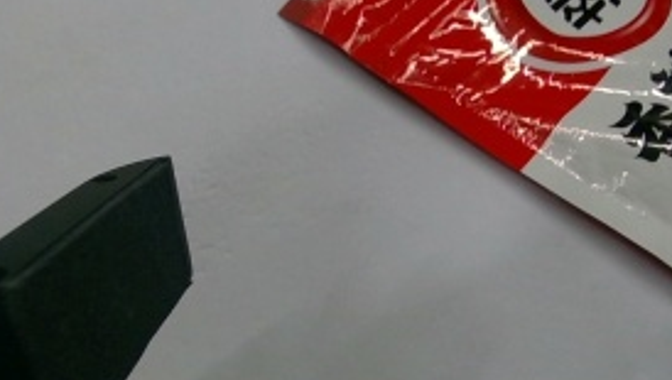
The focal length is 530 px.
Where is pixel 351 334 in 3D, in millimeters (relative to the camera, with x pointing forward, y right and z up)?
(135, 4, -36)

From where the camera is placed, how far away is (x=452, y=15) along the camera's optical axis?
7.23 inches

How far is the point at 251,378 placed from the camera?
0.431ft

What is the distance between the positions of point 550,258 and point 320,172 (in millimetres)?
70

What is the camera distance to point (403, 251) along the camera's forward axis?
14.4cm

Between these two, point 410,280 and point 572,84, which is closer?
point 410,280

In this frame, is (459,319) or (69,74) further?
(69,74)

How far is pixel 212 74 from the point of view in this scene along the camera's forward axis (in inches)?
6.99

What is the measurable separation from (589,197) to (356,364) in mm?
81

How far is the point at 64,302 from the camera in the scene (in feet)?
0.222

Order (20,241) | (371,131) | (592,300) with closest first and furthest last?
(20,241) < (592,300) < (371,131)

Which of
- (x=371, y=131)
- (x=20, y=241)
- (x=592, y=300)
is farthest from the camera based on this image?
(x=371, y=131)

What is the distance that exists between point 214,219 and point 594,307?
10.5 centimetres

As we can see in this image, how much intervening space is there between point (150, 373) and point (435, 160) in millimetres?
93

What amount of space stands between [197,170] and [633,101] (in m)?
0.138

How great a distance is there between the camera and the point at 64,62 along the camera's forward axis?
184mm

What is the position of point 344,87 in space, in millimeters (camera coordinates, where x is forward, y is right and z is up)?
(172, 3, 33)

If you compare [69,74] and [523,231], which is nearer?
[523,231]

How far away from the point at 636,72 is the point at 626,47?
11 mm

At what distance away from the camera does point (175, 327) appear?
0.138m

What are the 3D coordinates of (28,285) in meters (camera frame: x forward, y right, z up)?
(0.062, -0.033, -0.010)

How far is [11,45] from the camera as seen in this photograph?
0.189 metres

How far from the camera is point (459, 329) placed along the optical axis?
0.133 m
